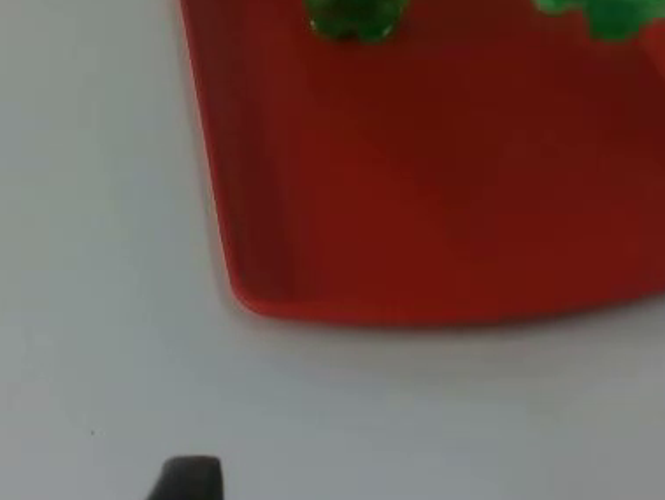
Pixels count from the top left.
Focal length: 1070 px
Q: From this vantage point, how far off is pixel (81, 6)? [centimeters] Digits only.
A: 60.7
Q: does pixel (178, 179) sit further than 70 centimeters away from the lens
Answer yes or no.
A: no
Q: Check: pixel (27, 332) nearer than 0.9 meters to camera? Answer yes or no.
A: yes
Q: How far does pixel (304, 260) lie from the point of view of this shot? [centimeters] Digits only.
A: 49.3
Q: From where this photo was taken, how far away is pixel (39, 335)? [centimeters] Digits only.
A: 46.4
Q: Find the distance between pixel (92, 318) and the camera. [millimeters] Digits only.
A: 471
